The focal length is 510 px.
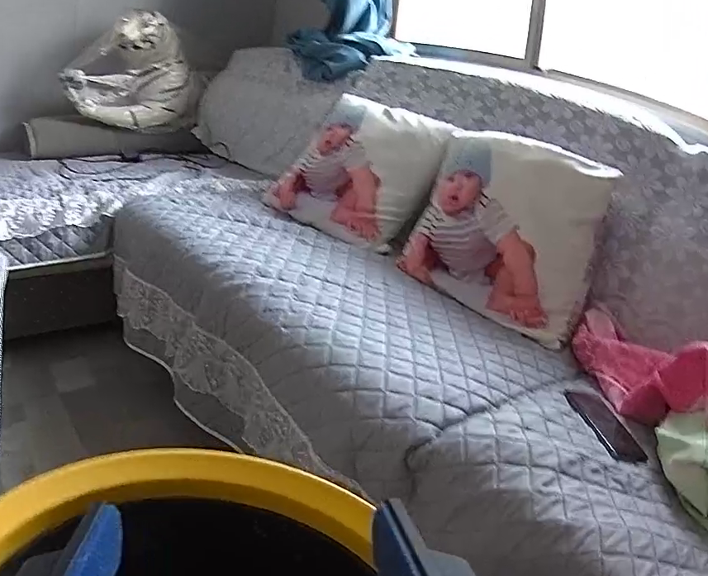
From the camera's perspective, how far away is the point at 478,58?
66.11 inches

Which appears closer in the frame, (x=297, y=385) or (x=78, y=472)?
(x=78, y=472)

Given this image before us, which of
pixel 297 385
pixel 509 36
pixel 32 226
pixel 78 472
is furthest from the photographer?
pixel 509 36

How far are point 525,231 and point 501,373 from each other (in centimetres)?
31.8

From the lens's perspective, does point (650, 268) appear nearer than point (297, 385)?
No

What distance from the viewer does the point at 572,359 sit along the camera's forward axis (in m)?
0.837

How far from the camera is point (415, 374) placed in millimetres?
624

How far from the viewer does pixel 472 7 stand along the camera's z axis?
5.514 ft

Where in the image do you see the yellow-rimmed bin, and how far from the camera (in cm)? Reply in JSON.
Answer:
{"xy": [167, 478], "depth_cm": 25.0}

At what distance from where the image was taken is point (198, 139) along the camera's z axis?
78.04 inches

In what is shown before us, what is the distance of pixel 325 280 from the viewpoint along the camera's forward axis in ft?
2.795

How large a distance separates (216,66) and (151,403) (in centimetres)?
159.0

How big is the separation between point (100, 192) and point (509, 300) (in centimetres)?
99.9

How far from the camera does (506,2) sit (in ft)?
5.161

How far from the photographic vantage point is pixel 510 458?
501 mm

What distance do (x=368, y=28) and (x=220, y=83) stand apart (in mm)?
663

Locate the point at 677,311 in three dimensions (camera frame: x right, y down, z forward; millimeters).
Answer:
(612, 13, 811)

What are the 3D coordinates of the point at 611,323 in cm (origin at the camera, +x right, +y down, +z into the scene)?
(49.3, 4.5, 87.5)
